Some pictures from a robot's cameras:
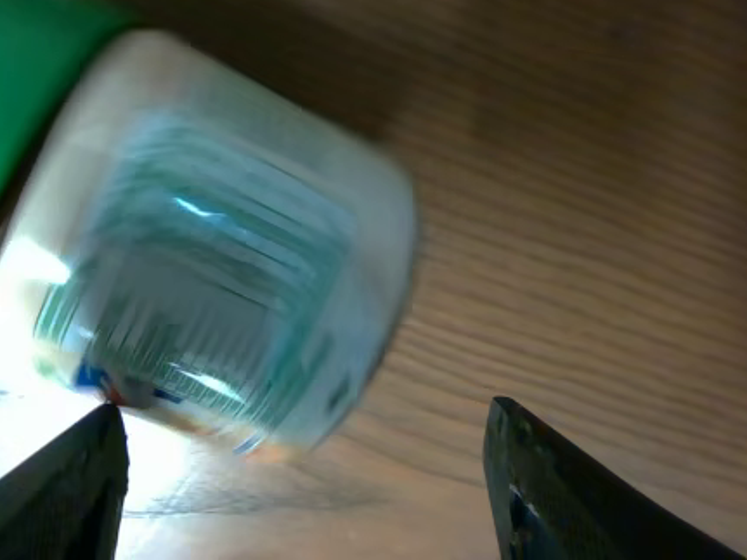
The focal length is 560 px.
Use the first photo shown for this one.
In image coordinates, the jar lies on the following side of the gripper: left.
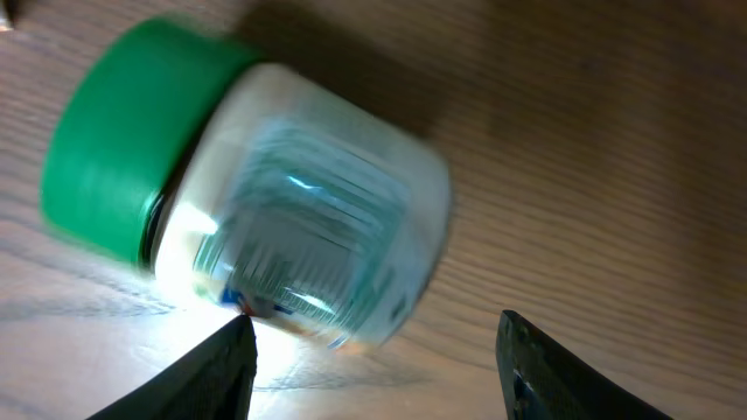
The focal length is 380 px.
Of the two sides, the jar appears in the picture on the left.
